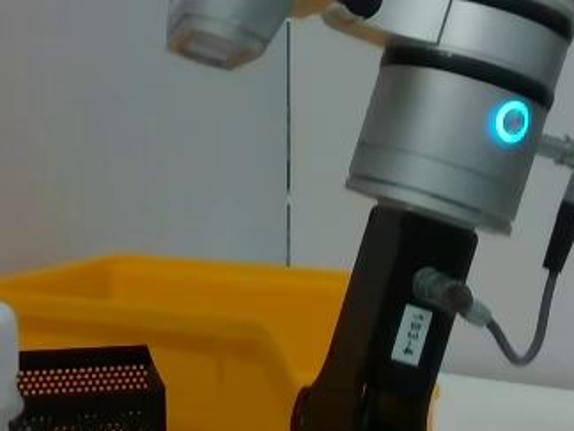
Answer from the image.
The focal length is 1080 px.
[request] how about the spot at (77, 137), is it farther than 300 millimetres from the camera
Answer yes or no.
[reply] Yes.
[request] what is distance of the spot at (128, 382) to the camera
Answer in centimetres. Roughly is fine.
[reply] 46 centimetres.
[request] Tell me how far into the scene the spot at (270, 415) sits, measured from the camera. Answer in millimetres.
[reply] 479 millimetres.
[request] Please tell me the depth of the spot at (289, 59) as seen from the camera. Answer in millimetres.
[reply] 916 millimetres.
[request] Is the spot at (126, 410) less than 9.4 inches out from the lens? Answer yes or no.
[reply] No.
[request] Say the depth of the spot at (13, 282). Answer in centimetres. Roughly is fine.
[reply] 58 centimetres.
